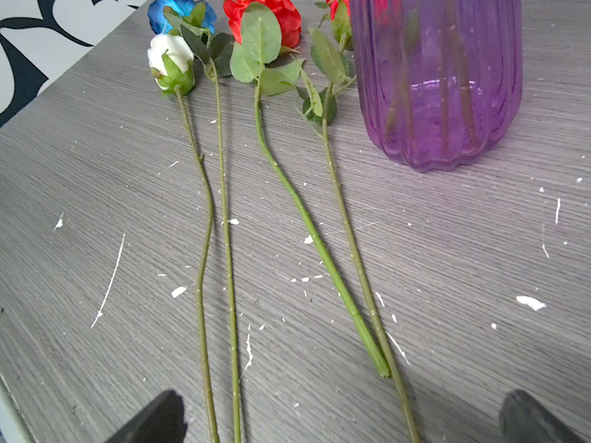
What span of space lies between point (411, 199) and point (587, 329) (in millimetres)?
118

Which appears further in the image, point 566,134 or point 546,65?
point 546,65

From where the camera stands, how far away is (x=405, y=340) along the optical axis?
0.575 ft

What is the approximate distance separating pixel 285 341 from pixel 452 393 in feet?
0.32

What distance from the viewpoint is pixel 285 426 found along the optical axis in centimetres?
18.2

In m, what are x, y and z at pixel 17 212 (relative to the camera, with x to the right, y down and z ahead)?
(-0.305, -0.010, 0.424)

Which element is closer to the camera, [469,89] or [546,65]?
[469,89]

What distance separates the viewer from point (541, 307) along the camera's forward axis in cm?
15.3

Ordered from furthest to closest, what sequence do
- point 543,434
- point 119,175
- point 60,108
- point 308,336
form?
point 60,108
point 119,175
point 308,336
point 543,434

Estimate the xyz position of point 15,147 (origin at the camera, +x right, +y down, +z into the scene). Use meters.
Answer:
(-0.382, -0.098, 0.527)

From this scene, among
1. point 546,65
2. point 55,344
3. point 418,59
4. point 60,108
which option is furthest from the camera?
point 60,108

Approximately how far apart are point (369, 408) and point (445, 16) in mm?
194

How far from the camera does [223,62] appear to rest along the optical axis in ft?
1.33

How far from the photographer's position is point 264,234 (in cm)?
25.7

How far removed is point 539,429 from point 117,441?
0.10 m

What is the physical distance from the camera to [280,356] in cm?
20.3

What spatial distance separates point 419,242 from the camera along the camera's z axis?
200 mm

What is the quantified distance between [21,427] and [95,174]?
0.763ft

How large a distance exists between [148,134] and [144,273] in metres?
0.18

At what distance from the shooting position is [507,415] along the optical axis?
84 millimetres

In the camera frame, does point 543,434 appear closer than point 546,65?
Yes

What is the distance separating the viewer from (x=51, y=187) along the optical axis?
1.394ft

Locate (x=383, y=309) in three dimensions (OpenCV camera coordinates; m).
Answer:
(0.052, 0.048, 0.189)
